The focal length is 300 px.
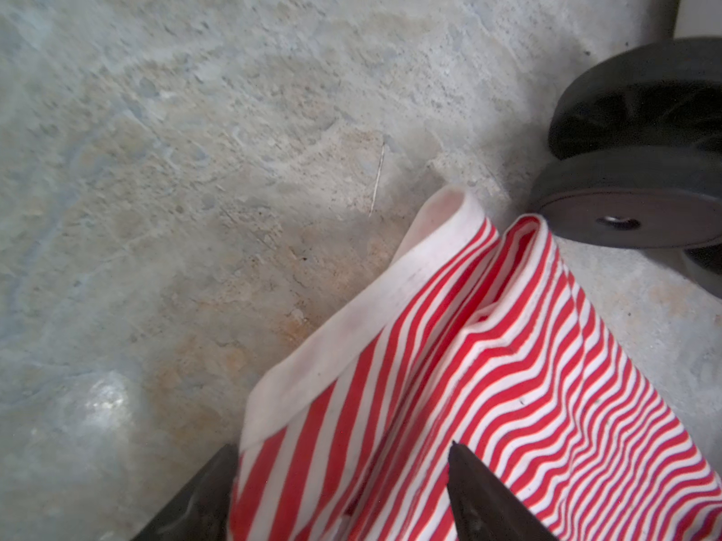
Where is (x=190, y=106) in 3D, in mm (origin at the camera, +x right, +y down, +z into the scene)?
(-47, -42, 82)

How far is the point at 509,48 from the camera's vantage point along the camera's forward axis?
0.124 metres

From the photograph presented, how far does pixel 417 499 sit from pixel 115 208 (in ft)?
0.401

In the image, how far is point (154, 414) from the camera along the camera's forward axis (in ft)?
0.267

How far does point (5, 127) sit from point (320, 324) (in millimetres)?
90

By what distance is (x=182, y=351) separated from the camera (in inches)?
3.29

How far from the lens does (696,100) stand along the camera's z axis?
3.83 inches

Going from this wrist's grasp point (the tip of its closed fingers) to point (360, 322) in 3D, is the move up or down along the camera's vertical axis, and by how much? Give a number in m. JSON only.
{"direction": "up", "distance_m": 0.039}

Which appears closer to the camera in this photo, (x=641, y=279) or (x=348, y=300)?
(x=348, y=300)

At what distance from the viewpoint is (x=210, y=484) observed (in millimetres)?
70

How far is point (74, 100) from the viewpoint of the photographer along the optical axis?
7.2cm

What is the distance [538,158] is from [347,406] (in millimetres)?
121

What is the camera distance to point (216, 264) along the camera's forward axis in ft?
0.283

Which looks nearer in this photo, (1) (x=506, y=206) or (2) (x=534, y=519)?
(2) (x=534, y=519)

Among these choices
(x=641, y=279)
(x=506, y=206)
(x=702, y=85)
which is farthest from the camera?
(x=641, y=279)

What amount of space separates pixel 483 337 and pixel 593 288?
82mm

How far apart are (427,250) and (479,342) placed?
37 mm

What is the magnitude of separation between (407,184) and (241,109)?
0.057 metres

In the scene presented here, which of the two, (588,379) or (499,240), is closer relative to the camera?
(499,240)

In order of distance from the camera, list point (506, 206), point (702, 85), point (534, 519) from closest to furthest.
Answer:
point (534, 519) < point (702, 85) < point (506, 206)

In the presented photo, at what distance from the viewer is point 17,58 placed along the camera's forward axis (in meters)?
0.068

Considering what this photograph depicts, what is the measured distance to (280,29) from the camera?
91mm

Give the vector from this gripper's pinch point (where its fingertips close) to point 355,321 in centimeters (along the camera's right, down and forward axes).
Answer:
(0.4, -4.0, 0.6)

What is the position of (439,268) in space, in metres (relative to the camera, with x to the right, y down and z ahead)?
(0.026, 0.000, 0.105)

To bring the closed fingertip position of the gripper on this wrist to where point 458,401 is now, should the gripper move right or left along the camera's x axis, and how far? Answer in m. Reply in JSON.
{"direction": "right", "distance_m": 0.040}

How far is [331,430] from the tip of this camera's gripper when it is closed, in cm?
0.9

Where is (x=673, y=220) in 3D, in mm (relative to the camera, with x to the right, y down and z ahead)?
(102, -15, 105)
